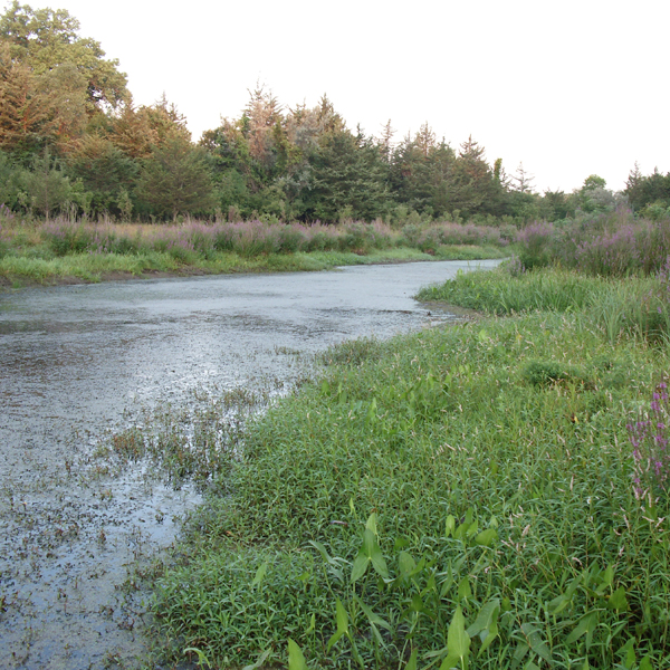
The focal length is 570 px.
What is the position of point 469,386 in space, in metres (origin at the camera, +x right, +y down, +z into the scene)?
(0.80, 0.31, 3.39)

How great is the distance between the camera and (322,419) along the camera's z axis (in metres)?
3.12

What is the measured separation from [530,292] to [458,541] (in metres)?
6.02

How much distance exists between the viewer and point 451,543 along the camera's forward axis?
1.96 metres

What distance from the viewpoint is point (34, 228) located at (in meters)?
13.0

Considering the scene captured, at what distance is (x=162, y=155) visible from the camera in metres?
28.9

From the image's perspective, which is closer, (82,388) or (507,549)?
(507,549)

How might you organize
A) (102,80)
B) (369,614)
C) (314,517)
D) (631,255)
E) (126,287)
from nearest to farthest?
(369,614) < (314,517) < (631,255) < (126,287) < (102,80)

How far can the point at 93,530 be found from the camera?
2.34 m

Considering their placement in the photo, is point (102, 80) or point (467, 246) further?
point (102, 80)

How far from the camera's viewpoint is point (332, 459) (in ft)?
8.92

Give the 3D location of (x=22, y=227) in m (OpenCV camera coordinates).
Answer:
(-7.04, -2.43, 12.87)

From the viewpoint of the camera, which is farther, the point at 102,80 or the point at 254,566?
the point at 102,80

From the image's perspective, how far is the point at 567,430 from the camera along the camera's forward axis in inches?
102

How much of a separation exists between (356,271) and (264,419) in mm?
13381

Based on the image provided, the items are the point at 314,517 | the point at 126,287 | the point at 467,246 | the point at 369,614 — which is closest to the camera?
the point at 369,614

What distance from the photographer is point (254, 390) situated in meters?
4.36

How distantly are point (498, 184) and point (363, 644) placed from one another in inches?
2303

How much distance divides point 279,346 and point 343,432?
10.3 ft

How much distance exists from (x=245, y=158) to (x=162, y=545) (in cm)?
3906

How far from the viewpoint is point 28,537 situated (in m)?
2.25

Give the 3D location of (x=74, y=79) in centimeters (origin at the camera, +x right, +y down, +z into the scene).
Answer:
(-1897, -1856, 4153)

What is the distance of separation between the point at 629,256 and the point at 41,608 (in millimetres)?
7268
